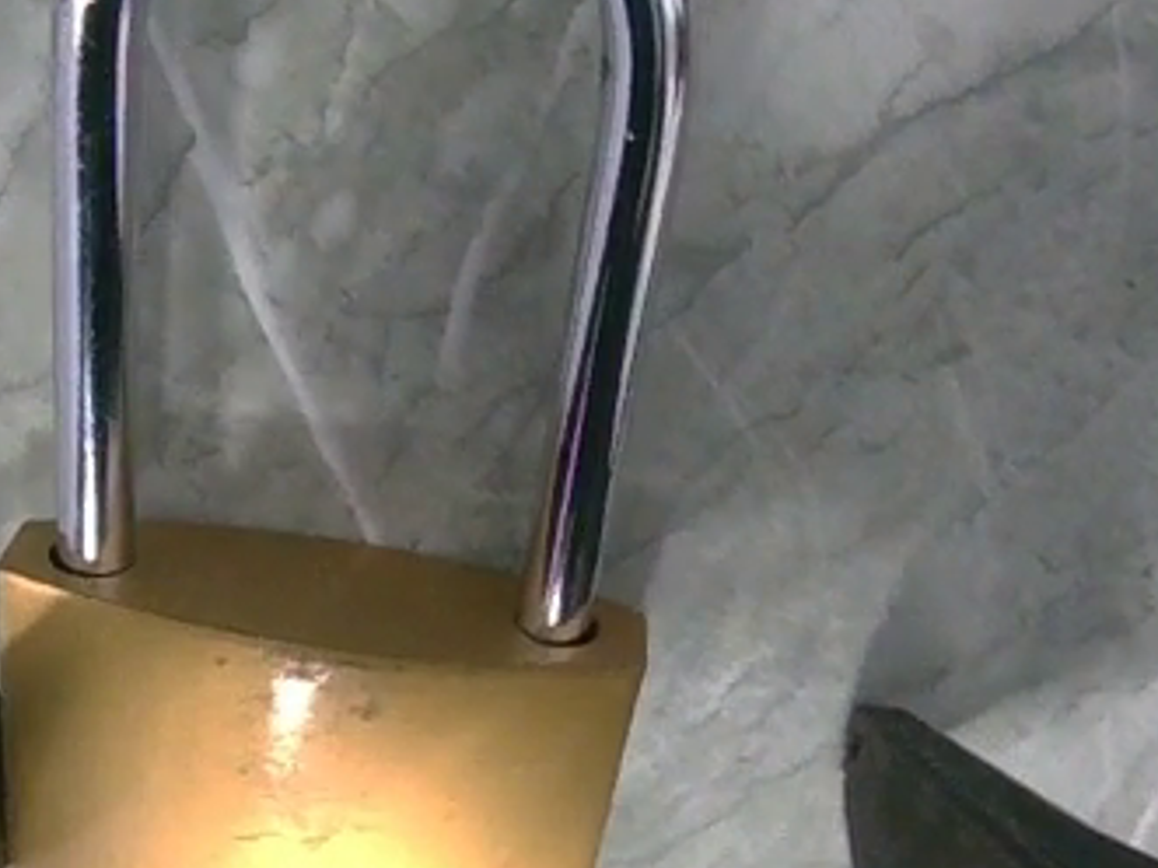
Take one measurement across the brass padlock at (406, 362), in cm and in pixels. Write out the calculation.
True size: about 4.7 cm
Edges: (56, 338), (625, 378)
Size in pixels = sqrt((625 - 56)^2 + (378 - 338)^2) = 570 px
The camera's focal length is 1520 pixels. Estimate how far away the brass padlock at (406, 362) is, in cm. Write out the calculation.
Depth = focal length * true size / size in pixels = 1520 * 4.7 / 570 = 12.5 cm
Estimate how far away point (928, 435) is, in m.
0.132
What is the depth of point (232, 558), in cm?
13.7
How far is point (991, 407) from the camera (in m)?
0.131
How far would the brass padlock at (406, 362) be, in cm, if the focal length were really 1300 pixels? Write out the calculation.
Depth = focal length * true size / size in pixels = 1300 * 4.7 / 570 = 10.7 cm
